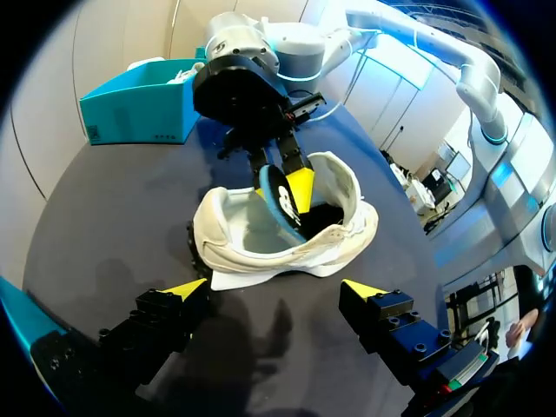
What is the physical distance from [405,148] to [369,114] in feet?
2.609

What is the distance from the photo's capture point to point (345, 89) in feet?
5.394

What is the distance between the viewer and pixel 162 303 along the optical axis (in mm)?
62

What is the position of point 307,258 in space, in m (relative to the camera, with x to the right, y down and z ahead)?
(0.032, 0.047, 0.182)

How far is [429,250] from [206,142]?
2.060ft

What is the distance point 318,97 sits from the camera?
0.482 ft

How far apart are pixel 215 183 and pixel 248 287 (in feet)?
0.592

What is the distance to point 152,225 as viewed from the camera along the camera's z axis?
0.226 meters

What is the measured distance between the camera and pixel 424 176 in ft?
6.998

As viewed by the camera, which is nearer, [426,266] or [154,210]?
[154,210]

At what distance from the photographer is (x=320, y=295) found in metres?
0.235

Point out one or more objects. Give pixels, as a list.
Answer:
- shoe (261, 239)

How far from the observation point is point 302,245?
16.4 cm

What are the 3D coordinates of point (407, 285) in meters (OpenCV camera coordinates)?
(0.267, 0.147, 0.281)

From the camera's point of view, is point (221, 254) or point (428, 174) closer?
point (221, 254)

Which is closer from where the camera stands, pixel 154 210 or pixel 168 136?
pixel 154 210

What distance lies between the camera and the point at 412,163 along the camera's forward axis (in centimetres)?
220.6

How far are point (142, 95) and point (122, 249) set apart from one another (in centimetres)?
27.9
